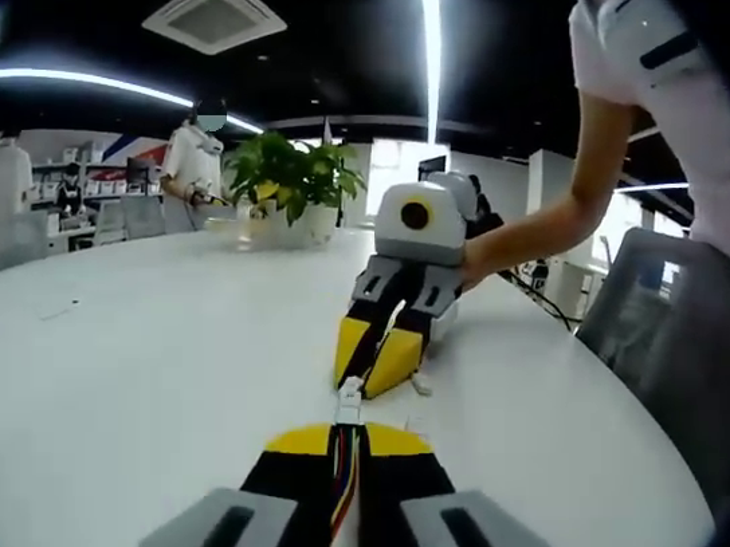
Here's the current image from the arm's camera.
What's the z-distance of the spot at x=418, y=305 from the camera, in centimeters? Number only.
20.0

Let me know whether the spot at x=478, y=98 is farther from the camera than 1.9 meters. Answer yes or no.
yes

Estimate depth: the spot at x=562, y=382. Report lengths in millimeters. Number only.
177

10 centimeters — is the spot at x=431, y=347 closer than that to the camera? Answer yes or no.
no

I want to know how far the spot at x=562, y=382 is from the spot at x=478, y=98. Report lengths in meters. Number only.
4.504

